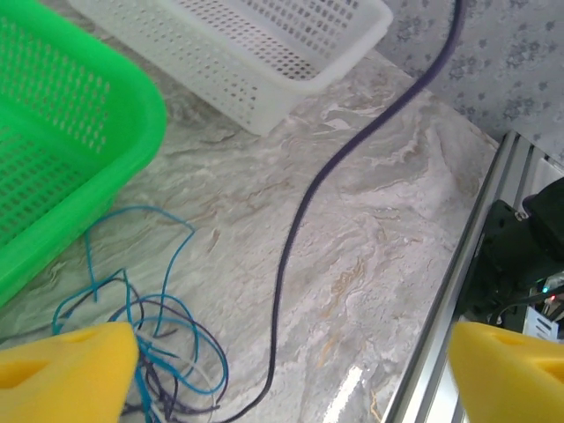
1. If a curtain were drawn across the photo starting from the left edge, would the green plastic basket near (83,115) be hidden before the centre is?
yes
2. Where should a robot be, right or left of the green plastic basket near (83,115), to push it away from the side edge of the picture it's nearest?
left
